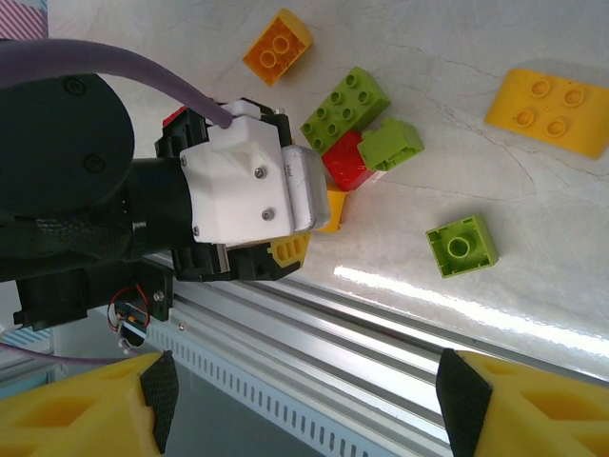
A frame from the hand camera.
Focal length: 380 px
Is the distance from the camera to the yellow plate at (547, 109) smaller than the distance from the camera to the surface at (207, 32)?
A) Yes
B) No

A

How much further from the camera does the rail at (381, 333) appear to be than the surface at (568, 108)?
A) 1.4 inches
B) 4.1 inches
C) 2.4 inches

B

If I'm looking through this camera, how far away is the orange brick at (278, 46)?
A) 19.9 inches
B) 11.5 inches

B

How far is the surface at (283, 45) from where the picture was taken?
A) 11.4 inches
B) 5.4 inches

A

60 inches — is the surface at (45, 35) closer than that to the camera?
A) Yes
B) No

A

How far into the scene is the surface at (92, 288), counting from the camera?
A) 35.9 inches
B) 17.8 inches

B

